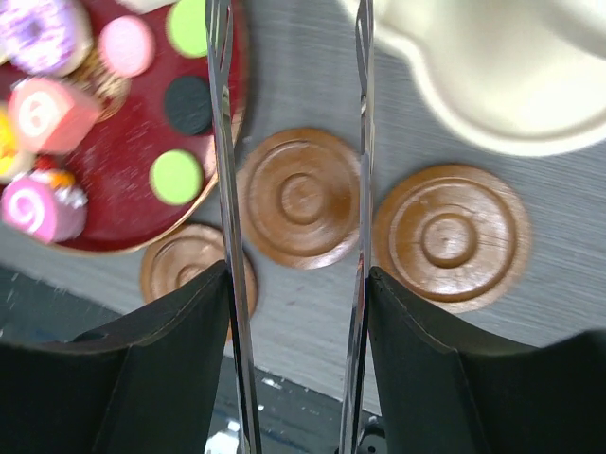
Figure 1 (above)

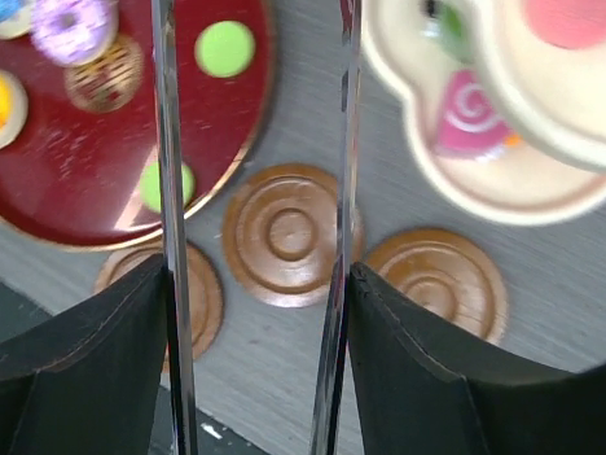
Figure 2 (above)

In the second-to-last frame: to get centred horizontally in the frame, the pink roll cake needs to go right.
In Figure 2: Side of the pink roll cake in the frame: left.
